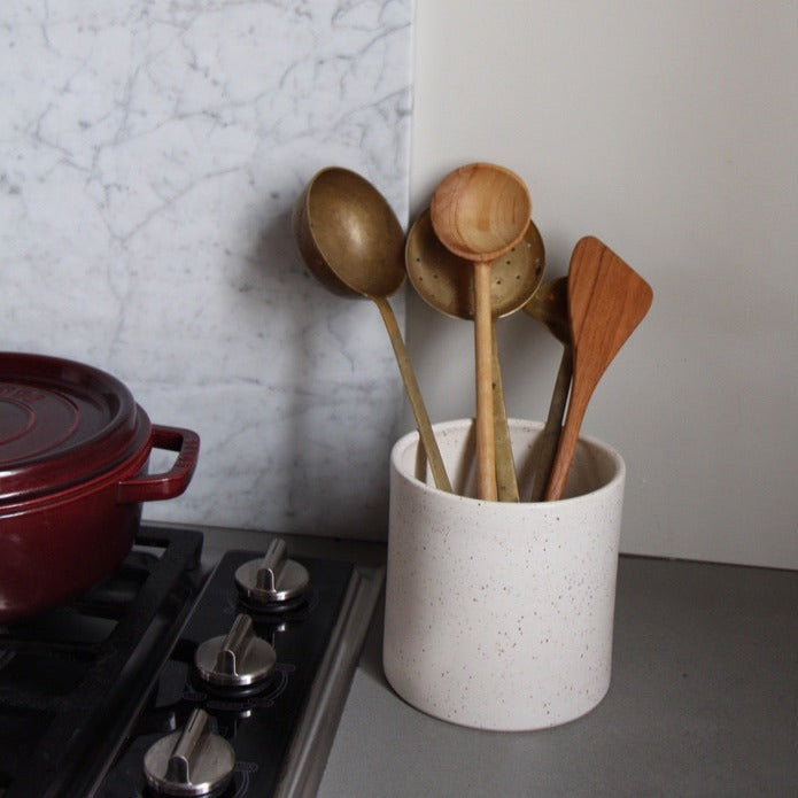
Q1. is the brass ladle handle at (415, 395) closer than 900 millimetres to the camera
True or false?
A1. False.

Q2. need distance the wooden spoon handle at (483, 384) to the white speckled crock at (502, 587)
Report lengths in millimetres.
A2. Approx. 139 millimetres.

Q3. Find the real distance, not the image one, between the brass ladle handle at (415, 395) and the dutch oven handle at (171, 475). Report lengths in millimetres.
A3. Approx. 171 millimetres.

Q4. Say the depth of the wooden spoon handle at (483, 384). Report lengths in millimetres.
A4. Approx. 1097 millimetres.

Q5. For the log: distance between the wooden spatula at (595, 333) and point (307, 141)? Report lengths in millimetres.
A5. Approx. 244 millimetres.

